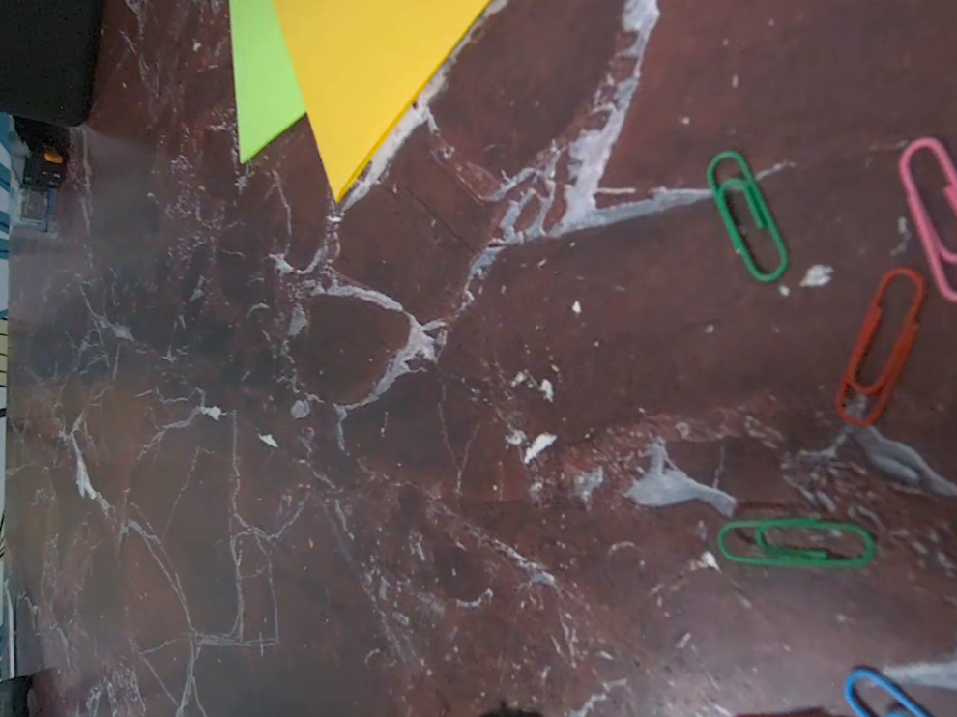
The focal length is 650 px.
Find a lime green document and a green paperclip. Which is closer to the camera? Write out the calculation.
Lime green document: at (273, 107), depth ≈ 26.7 cm
Green paperclip: at (775, 555), depth ≈ 13.2 cm
Comparison: 13.2 < 26.7
Closer: green paperclip
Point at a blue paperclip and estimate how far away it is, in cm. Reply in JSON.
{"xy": [904, 715], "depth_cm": 11.6}
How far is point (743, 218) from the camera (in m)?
0.14
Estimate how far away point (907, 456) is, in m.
0.12
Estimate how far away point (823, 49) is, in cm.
12.7
